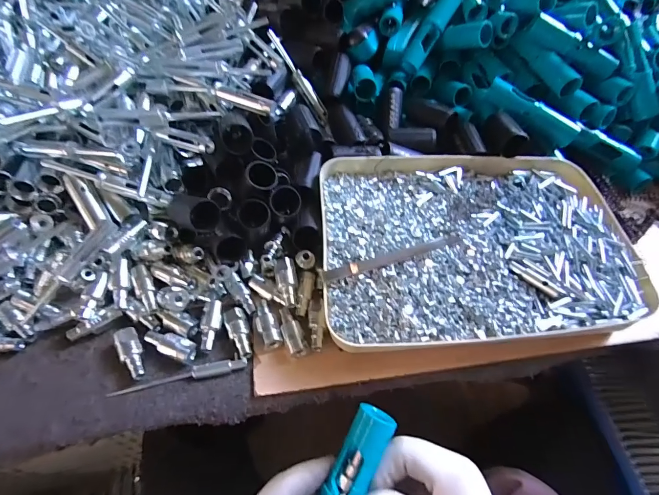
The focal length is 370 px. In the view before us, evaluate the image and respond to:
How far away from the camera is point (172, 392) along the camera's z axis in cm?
34.8

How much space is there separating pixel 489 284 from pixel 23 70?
2.030 feet

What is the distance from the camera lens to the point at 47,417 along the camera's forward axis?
0.335 metres

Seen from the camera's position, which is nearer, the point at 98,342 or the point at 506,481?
the point at 98,342

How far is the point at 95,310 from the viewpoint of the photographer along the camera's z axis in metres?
0.375

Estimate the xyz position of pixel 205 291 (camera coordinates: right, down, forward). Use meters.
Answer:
(-0.136, 0.048, 0.401)

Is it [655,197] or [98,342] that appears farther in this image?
[655,197]

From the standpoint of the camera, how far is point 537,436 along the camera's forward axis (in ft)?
2.040

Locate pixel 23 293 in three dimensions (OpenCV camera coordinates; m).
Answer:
(-0.320, 0.048, 0.385)

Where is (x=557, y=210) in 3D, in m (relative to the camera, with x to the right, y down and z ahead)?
(0.264, -0.043, 0.426)

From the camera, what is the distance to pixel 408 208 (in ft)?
1.372

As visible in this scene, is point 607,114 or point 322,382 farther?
point 607,114

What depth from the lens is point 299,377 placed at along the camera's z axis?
1.159ft

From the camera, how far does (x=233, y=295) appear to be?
0.400 meters

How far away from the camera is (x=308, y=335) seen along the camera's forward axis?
14.56 inches

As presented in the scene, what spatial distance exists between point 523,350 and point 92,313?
0.437m

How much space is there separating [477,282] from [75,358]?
40.7 centimetres

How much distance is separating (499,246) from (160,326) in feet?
1.194

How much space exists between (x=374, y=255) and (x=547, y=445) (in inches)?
19.77

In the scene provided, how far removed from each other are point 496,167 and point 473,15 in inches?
8.90

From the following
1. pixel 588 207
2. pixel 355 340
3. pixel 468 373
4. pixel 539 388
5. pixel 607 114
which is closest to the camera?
pixel 355 340

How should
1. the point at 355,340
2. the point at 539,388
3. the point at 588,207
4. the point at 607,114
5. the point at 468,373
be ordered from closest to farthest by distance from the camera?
the point at 355,340, the point at 468,373, the point at 588,207, the point at 607,114, the point at 539,388

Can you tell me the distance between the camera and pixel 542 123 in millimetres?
464
